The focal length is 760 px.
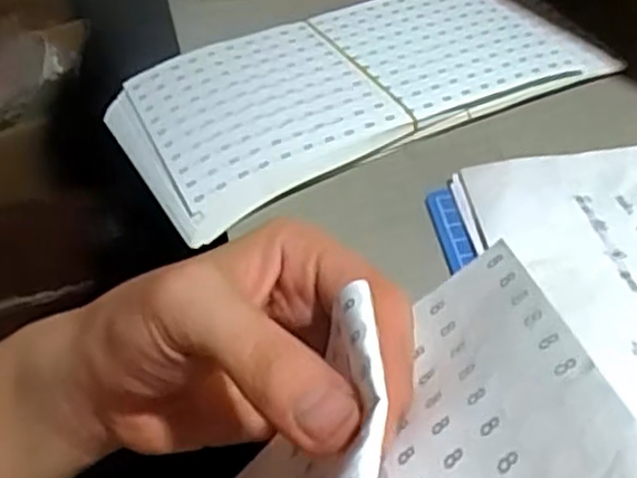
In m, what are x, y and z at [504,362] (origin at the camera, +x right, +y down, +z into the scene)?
(0.048, 0.032, 0.195)

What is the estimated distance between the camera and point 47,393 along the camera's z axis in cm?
27.6

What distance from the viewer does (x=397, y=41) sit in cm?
43.6

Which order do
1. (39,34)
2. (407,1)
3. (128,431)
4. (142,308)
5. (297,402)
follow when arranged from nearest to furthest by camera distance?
(297,402), (142,308), (128,431), (407,1), (39,34)

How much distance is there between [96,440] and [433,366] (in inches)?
5.36

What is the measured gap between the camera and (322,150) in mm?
377

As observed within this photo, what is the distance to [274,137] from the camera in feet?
1.281

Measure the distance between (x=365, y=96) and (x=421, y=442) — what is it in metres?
0.243

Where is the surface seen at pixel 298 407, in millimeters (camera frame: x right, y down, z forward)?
(-5, 44, 205)

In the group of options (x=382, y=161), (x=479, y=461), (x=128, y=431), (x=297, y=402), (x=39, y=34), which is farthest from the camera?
(x=39, y=34)

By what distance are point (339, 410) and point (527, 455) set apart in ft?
0.174

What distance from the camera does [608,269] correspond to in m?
0.319

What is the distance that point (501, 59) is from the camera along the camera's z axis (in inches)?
16.42

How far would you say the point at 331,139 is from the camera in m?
0.385

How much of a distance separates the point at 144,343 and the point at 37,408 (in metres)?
0.069

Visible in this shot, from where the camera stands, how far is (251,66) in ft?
1.444

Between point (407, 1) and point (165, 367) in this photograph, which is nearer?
point (165, 367)

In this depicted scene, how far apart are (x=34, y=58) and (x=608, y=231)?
100.1 centimetres

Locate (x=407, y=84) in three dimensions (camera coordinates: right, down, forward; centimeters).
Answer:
(4.9, -8.4, 40.9)

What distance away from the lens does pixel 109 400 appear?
10.43 inches

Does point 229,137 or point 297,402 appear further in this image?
point 229,137

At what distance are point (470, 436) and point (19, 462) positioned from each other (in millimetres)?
183

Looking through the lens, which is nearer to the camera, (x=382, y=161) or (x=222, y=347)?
(x=222, y=347)
